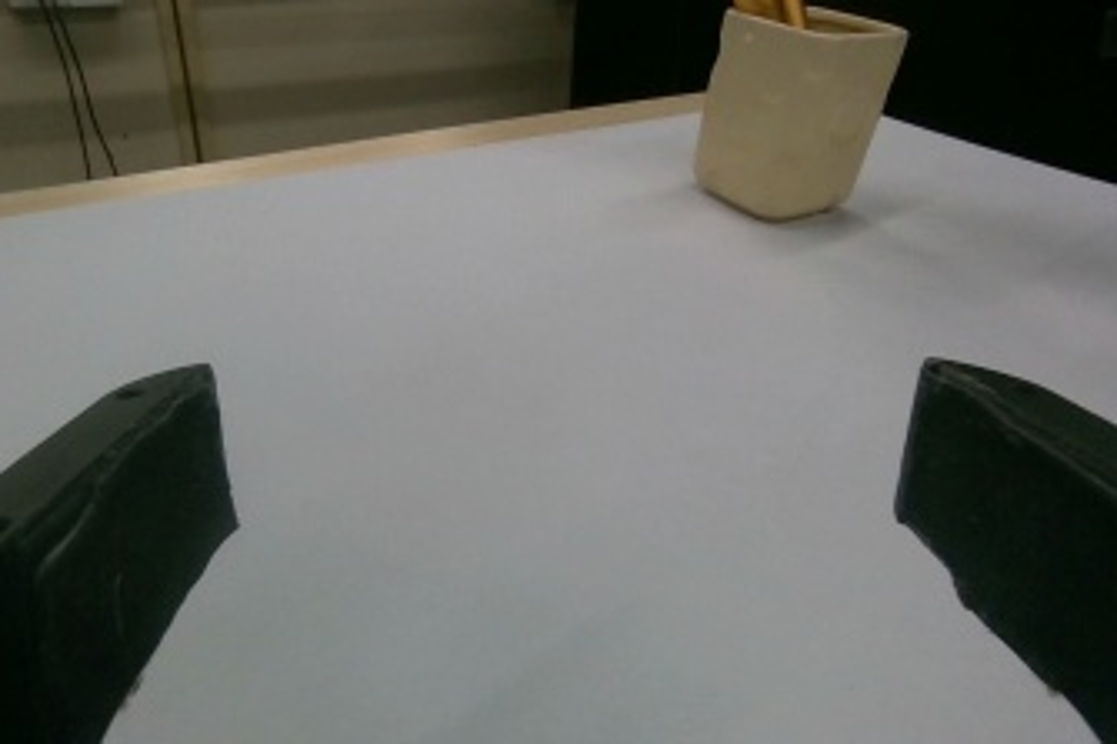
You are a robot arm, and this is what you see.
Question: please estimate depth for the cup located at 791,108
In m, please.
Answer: 0.394 metres

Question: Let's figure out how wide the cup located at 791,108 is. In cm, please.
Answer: 9.5 centimetres

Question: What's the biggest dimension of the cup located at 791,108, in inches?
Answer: 5.3 inches

